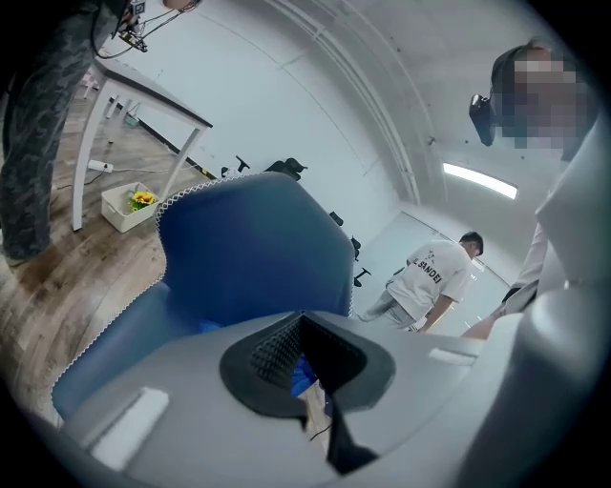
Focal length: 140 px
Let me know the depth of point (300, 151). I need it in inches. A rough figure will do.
around 87 inches
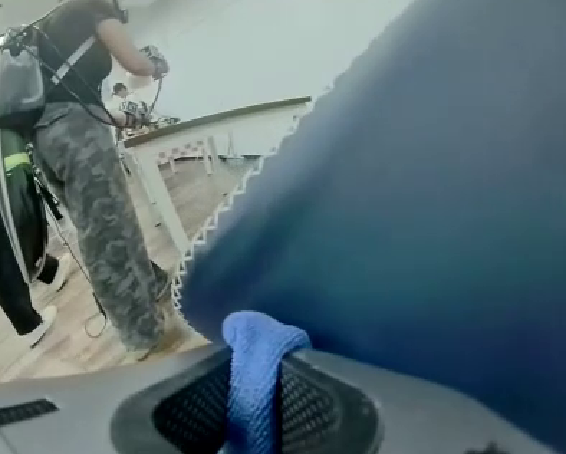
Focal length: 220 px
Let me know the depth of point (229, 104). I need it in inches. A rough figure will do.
around 111 inches
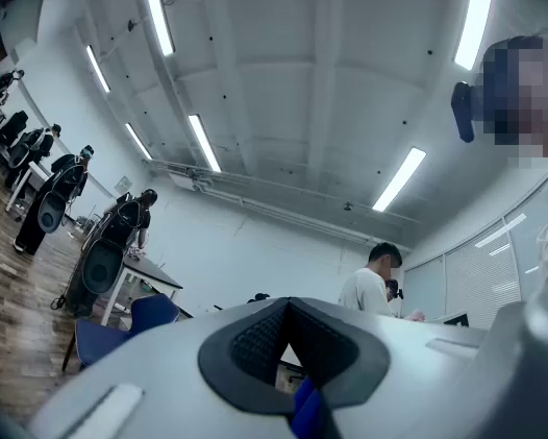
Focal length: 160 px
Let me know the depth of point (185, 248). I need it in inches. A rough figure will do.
around 144 inches
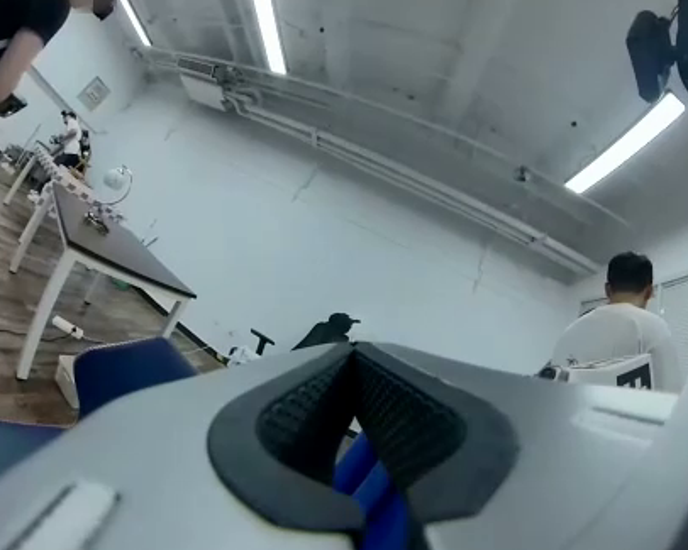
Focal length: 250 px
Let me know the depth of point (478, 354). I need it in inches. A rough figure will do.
around 107 inches
